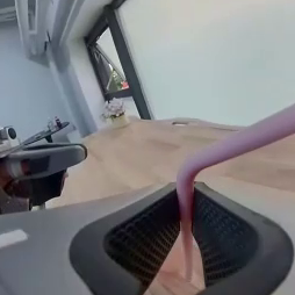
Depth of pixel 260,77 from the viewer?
It's roughly 2.4ft from the lens.
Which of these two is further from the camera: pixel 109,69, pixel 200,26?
Looks like pixel 109,69.
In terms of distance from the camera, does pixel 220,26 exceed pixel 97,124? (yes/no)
No
